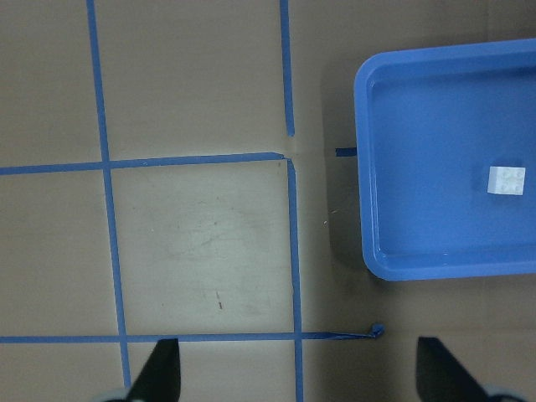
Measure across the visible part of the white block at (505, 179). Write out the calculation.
True size ≈ 3.1 cm
Edges: (505, 193), (507, 166)
Size in the image = √((507 − 505)² + (193 − 166)²) = 27 px
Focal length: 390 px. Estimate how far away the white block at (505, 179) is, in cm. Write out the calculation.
Depth = focal length × true size ÷ size in the image = 390 × 3.1 ÷ 27 = 44.8 cm
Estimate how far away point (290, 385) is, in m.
0.528
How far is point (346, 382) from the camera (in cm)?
52.2
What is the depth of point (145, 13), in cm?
48.2
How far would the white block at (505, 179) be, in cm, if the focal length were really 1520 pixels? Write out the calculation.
Depth = focal length × true size ÷ size in the image = 1520 × 3.1 ÷ 27 = 174.5 cm
